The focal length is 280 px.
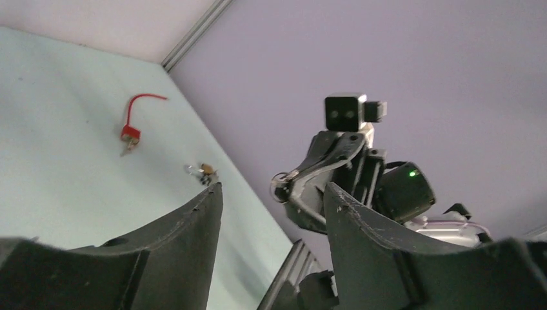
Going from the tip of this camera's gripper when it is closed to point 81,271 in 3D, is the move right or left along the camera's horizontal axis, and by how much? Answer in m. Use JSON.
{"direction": "left", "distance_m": 0.030}

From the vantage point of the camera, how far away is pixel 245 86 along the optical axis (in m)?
0.86

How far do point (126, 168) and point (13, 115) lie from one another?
17.5cm

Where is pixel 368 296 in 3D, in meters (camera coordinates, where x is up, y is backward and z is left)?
(-0.040, -0.078, -0.026)

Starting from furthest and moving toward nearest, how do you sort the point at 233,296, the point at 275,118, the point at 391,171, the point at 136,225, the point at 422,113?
1. the point at 275,118
2. the point at 422,113
3. the point at 233,296
4. the point at 136,225
5. the point at 391,171

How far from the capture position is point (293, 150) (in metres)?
0.84

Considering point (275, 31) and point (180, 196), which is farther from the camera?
point (275, 31)

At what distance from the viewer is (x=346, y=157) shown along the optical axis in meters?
0.25

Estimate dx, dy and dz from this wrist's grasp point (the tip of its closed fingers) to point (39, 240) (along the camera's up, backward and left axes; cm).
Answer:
(-8.6, -19.0, 29.1)

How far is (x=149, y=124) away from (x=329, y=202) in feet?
2.04

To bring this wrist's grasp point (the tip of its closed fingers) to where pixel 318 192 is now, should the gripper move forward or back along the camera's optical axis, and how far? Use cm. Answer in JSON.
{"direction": "forward", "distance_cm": 7.7}

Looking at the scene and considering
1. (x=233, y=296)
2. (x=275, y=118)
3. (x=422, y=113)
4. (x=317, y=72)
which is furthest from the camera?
(x=275, y=118)

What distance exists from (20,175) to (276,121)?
60.6 centimetres

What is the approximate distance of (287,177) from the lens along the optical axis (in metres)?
0.20

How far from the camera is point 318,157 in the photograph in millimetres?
259

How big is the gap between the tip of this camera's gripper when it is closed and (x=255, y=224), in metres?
0.62

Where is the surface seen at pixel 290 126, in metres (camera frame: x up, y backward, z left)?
(0.087, -0.837, -0.045)

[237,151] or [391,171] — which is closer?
[391,171]

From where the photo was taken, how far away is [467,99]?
27.22 inches

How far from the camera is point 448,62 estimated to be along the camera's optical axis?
693mm

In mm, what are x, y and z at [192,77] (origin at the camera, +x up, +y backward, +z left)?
(258, -915, 274)

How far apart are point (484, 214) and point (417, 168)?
0.57 m

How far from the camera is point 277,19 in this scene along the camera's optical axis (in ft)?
2.65

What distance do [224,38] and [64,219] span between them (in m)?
0.68

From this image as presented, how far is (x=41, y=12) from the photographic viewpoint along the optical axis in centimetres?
52.8

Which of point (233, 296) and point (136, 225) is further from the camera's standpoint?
point (233, 296)

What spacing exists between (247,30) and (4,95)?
23.76 inches
